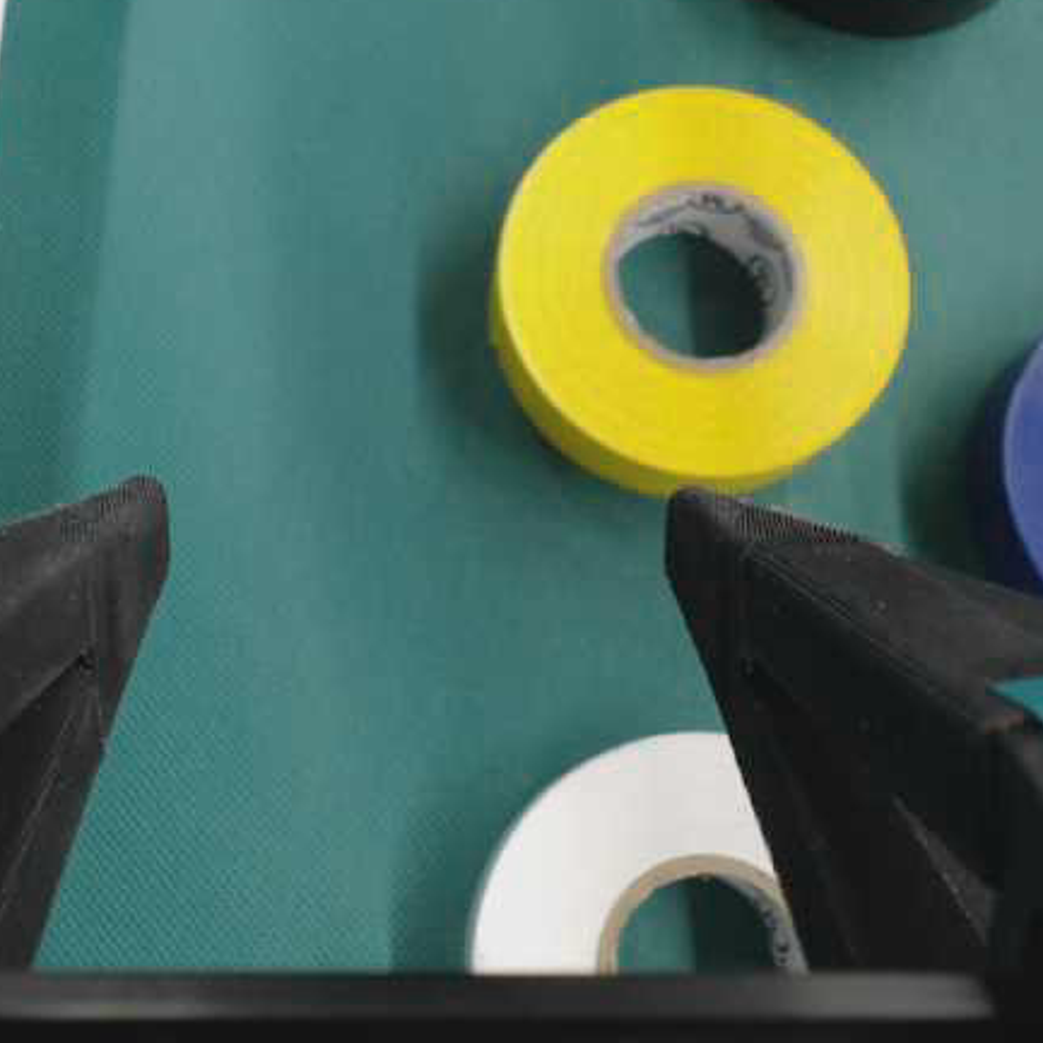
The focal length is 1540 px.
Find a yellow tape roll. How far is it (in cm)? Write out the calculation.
Location: (721, 165)
Opposite edges: (495, 290), (909, 290)
Span in pixels = 909 − 495 = 414 px
Actual span ≈ 7.4 cm
Distance = focal length × actual span ÷ span in pixels = 1540 × 7.4 ÷ 414 = 27.5 cm
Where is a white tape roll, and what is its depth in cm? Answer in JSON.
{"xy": [656, 812], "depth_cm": 25.0}
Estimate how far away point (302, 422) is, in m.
0.28
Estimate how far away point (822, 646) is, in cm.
12.0
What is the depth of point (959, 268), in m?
0.30
